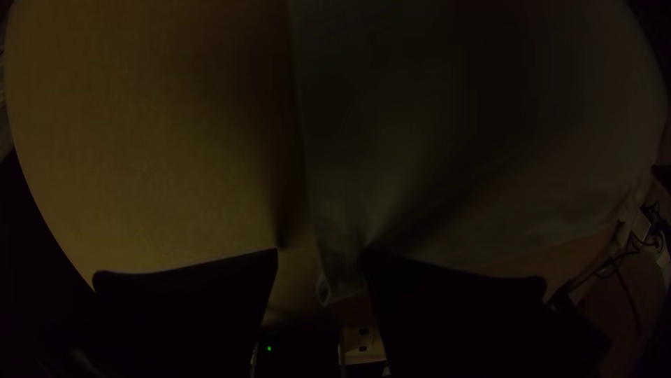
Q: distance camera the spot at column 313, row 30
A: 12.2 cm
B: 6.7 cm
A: B: 6.7 cm
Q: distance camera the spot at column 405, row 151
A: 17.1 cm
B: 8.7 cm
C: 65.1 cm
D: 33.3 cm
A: B: 8.7 cm
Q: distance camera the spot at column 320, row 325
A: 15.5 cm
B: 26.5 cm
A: A: 15.5 cm
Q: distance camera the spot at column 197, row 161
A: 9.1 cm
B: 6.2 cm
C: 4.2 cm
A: A: 9.1 cm
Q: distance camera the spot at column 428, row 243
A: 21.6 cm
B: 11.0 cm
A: B: 11.0 cm
